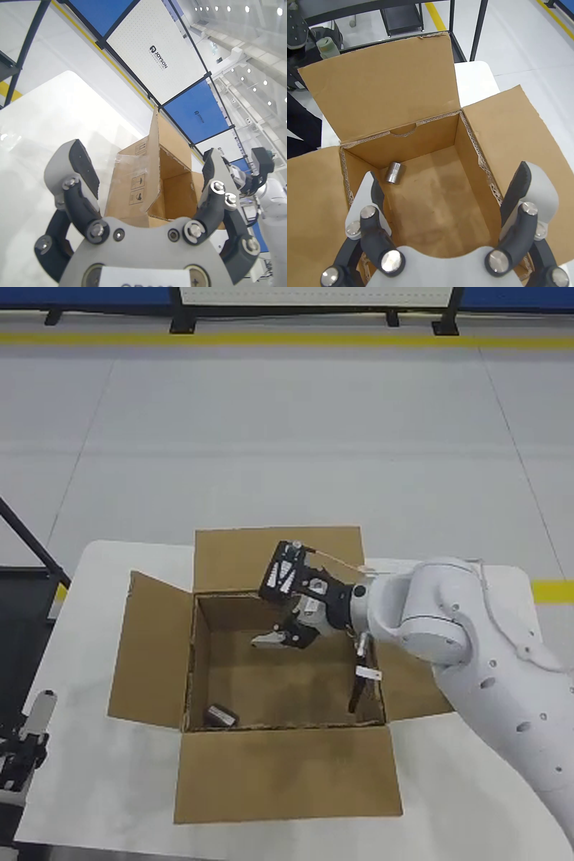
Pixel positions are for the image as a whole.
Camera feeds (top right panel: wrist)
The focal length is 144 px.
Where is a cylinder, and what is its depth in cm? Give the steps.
Location: (393, 173)
Opposite edges: (390, 183), (398, 162)
Size in the image = √((398 - 390)² + (183 - 162)²) = 22 px
Physical size ≈ 5.4 cm
Depth = focal length × physical size / size in the image = 144 × 5.4 / 22 = 35.3 cm
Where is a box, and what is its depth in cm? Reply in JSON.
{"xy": [378, 84], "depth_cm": 21.7}
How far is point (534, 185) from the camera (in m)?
0.080
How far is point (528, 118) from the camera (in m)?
0.259
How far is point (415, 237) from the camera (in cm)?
34.4
